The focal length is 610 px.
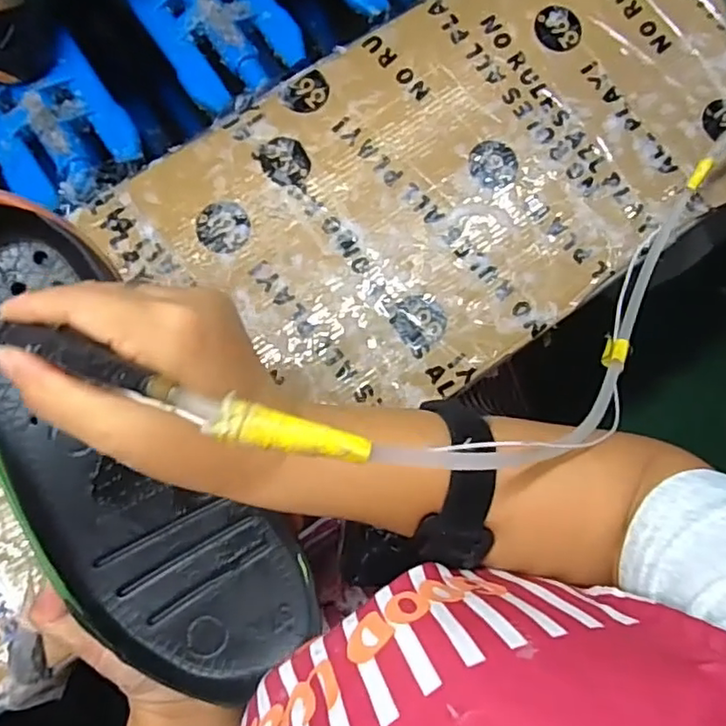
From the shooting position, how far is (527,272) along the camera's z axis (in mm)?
396

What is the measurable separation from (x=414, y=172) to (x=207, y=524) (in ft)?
0.838

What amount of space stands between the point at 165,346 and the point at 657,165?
14.02 inches

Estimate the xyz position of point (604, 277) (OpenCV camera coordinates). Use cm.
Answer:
(16.3, -5.8, 39.6)

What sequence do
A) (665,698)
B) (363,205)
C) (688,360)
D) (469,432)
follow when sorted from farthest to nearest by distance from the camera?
(688,360) > (363,205) > (469,432) > (665,698)

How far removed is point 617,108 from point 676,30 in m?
0.074

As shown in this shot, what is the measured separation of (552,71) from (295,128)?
0.599 feet

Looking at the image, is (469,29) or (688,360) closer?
(469,29)

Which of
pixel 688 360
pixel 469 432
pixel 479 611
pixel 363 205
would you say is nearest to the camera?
pixel 479 611

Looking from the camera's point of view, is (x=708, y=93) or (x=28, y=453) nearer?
(x=28, y=453)

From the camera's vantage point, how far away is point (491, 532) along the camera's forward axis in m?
0.276

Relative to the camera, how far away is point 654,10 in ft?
1.374

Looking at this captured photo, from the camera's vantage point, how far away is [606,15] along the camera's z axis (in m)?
0.421

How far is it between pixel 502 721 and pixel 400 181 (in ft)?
1.059

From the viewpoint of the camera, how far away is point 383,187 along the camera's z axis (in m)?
0.406

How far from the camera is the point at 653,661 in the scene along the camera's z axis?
0.191 m

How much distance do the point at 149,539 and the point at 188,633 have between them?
50 millimetres

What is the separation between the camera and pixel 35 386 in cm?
23.4

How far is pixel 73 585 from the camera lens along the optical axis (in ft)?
0.965

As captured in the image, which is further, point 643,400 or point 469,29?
point 643,400

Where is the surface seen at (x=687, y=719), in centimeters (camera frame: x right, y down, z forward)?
(9.3, 10.1, 16.7)

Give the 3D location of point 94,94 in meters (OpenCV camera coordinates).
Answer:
(-0.194, -0.198, 0.464)

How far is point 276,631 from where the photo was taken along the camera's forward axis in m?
0.307
